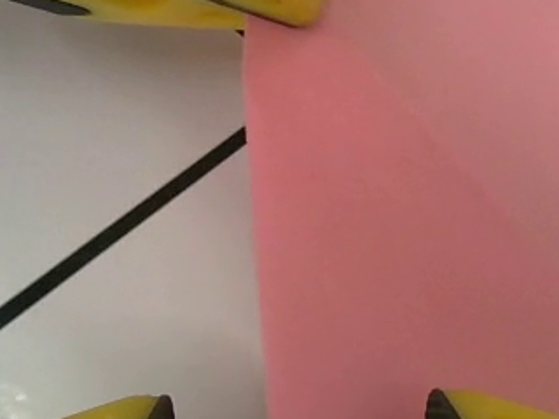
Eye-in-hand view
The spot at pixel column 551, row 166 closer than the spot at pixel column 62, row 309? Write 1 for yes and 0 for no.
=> 0
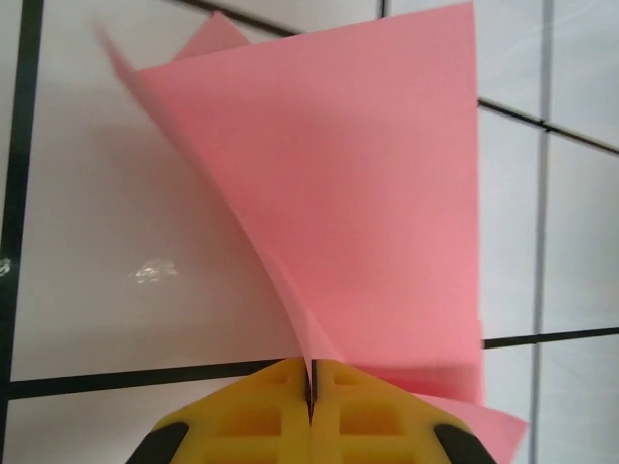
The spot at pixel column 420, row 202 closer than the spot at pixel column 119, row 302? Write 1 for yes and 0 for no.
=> 0
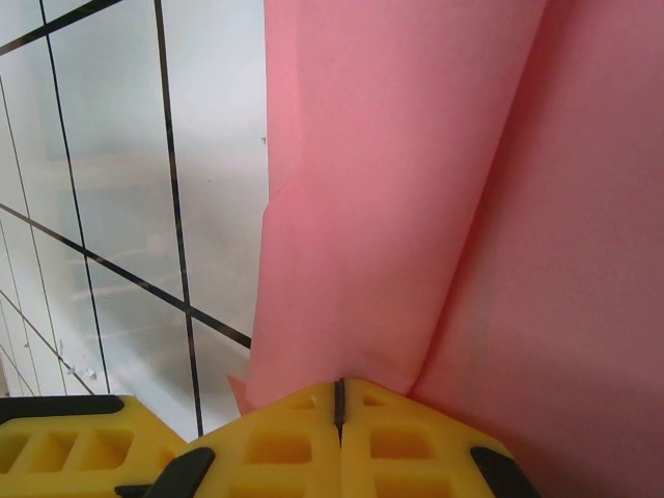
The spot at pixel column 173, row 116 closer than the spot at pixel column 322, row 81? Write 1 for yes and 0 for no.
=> 0
